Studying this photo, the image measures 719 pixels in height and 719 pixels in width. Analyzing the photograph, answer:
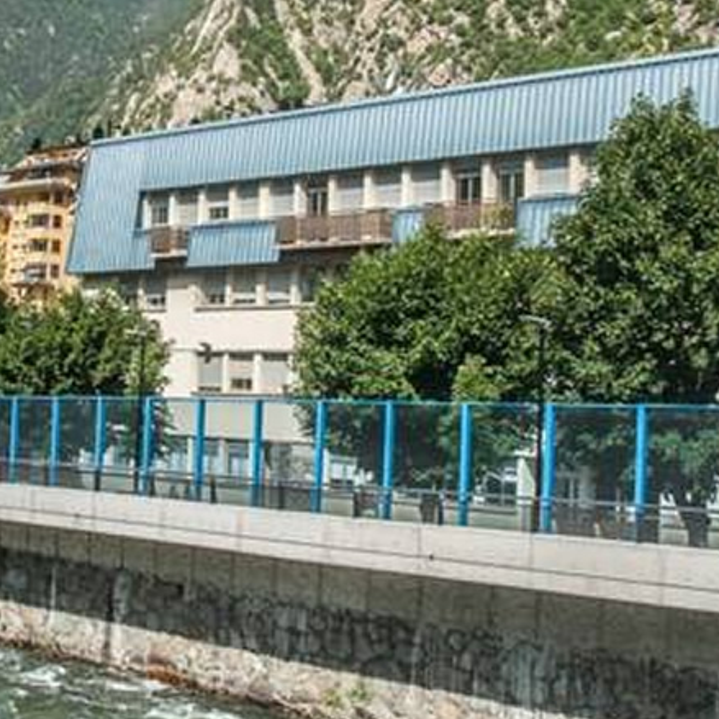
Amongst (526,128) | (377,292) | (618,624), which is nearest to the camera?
(618,624)

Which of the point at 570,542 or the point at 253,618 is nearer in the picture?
the point at 570,542

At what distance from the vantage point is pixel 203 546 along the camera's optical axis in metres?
25.7

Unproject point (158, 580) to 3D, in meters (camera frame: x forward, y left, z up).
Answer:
(27.65, 3.71, -4.07)

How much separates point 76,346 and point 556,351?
24419mm

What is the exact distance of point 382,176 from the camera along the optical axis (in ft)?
162

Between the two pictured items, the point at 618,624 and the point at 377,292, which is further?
the point at 377,292

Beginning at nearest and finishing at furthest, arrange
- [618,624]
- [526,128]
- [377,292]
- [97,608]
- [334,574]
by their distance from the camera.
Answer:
1. [618,624]
2. [334,574]
3. [97,608]
4. [377,292]
5. [526,128]

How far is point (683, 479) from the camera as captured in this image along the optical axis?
2034cm

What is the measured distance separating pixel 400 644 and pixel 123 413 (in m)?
9.38

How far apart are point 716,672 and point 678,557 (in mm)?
1498

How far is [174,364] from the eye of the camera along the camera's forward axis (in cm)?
5506

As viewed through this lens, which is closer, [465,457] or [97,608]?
[465,457]

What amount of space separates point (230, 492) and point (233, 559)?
54.0 inches

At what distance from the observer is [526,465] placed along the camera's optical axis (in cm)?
2250

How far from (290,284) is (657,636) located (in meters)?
33.9

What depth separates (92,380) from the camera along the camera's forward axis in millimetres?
49835

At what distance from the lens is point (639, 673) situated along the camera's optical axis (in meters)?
19.9

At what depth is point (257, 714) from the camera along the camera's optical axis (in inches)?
970

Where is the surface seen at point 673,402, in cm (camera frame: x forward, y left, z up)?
(2825, -588, -80)

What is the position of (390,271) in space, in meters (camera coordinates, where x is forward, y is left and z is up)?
(35.97, -0.74, 2.12)

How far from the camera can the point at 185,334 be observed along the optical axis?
5493cm

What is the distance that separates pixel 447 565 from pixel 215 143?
113ft
